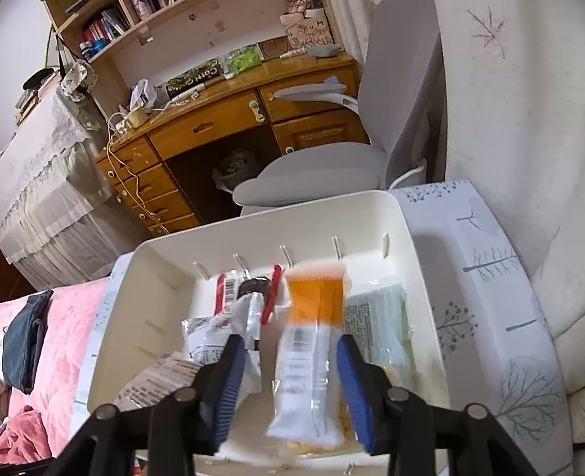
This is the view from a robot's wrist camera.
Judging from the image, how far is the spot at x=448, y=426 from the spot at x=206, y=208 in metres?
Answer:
Approximately 1.423 meters.
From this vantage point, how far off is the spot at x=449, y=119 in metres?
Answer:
Approximately 0.332 meters.
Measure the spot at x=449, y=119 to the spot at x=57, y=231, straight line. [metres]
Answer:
Approximately 1.814 meters.
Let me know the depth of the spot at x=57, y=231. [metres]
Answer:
Approximately 1.183 meters.
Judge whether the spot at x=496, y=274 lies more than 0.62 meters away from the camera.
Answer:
No.
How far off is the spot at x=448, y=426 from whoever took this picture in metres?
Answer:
Approximately 0.058 meters.
